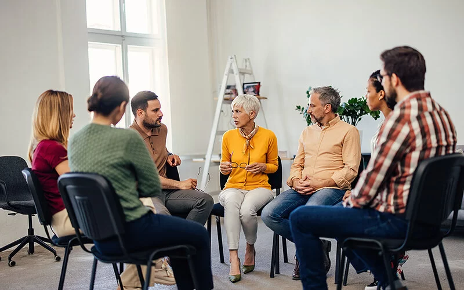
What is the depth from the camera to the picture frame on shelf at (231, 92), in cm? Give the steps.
Opposite edges: (232, 84), (232, 99)
True size across the line of sight ≈ 16.6 cm
Size in pixels = 99 - 84 = 15 px
Focal length ≈ 500 px
Depth = focal length × true size / size in pixels = 500 × 16.6 / 15 = 553.3 cm
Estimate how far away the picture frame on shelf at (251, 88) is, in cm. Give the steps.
Opposite edges: (242, 88), (260, 88)
True size across the line of sight ≈ 19.2 cm
Size in pixels = 260 - 242 = 18 px
Depth = focal length × true size / size in pixels = 500 × 19.2 / 18 = 533.3 cm
